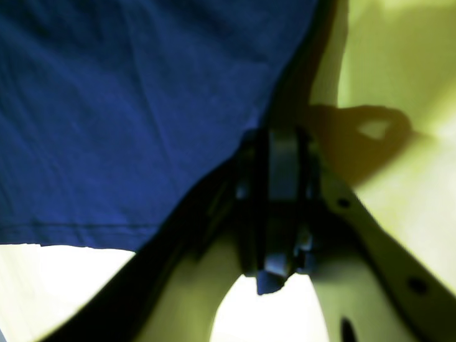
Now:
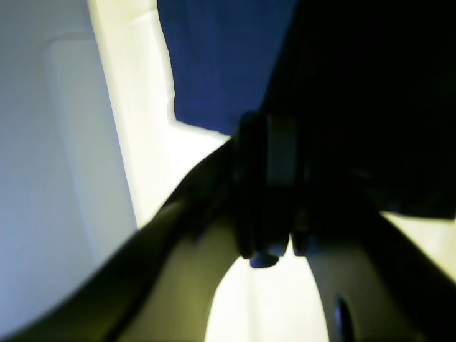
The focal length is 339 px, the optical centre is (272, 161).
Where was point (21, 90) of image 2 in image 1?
out of view
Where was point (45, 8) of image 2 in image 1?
out of view
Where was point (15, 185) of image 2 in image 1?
out of view
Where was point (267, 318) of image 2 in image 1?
out of view
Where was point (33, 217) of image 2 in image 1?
out of view
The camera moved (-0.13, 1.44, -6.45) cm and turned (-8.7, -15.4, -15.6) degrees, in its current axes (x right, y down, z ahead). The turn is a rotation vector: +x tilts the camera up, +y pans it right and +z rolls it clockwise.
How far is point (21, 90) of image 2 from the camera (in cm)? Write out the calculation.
Same point in image 1: out of view, so can't triangulate
Depth ~ 57.4 cm
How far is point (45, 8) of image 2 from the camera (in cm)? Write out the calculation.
Same point in image 1: out of view, so can't triangulate
Depth ~ 57.7 cm
